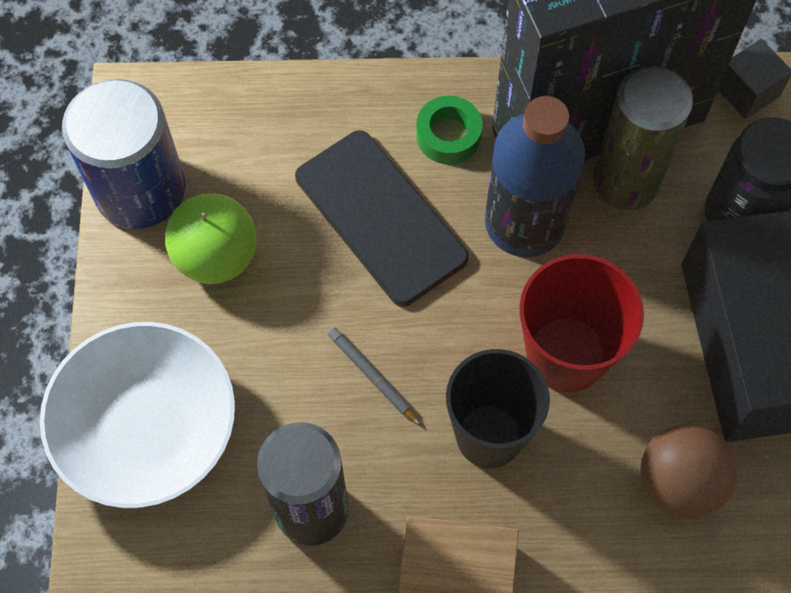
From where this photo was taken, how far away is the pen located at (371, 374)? The depth is 0.967 metres.
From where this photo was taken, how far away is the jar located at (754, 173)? The depth is 0.921 metres.
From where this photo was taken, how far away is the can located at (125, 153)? The depth is 0.925 metres.
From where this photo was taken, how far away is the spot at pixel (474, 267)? The depth is 1.010 metres.
